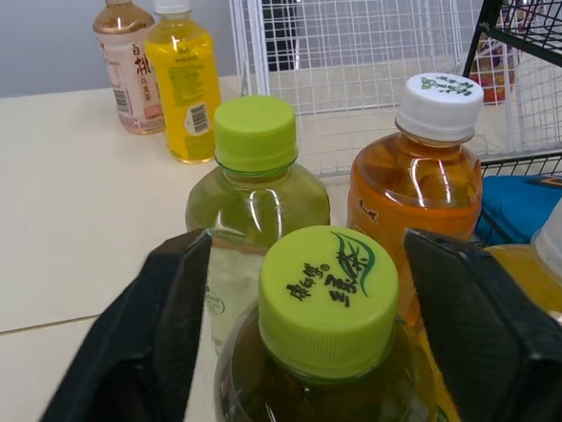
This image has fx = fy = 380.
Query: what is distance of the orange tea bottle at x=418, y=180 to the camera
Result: 6.0 in
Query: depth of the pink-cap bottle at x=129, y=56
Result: 14.8 in
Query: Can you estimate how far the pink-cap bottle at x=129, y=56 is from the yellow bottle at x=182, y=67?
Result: 3.7 in
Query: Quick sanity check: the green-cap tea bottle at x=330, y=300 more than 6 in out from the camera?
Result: nope
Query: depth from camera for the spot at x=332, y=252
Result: 3.2 in
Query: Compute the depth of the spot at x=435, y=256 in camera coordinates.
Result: 3.5 in
